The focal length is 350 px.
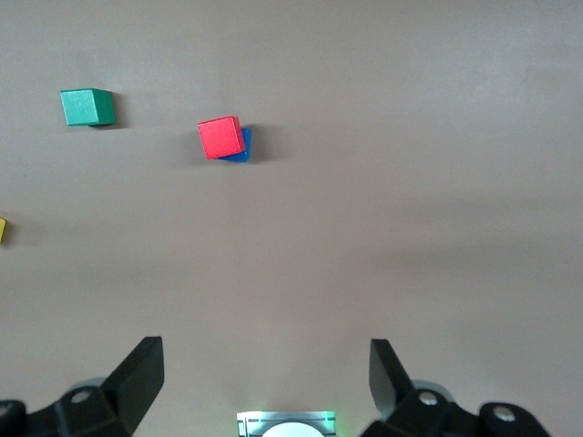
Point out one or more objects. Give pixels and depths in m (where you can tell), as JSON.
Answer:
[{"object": "blue block", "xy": [247, 157]}, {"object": "red block", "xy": [220, 137], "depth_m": 0.476}]

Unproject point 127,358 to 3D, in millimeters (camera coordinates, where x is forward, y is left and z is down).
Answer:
(129, 61, 51)

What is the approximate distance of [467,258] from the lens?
24.01 inches

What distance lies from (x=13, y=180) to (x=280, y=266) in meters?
0.470

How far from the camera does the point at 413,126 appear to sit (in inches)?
21.85

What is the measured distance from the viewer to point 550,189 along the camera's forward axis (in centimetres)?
57.8

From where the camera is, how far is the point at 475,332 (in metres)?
0.647

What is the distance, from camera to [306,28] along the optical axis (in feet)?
1.710

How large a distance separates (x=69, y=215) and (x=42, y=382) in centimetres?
35.5

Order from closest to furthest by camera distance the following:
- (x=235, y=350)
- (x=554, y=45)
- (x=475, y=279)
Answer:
(x=554, y=45) → (x=475, y=279) → (x=235, y=350)

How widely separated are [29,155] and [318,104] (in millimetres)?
478

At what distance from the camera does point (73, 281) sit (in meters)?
0.629

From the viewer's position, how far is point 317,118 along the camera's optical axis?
1.819 feet

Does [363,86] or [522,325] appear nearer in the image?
[363,86]

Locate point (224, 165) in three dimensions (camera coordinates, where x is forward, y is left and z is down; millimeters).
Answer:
(574, 113, -89)

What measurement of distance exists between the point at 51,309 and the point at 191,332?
0.857ft

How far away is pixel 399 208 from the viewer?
1.932 ft

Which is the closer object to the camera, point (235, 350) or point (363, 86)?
point (363, 86)
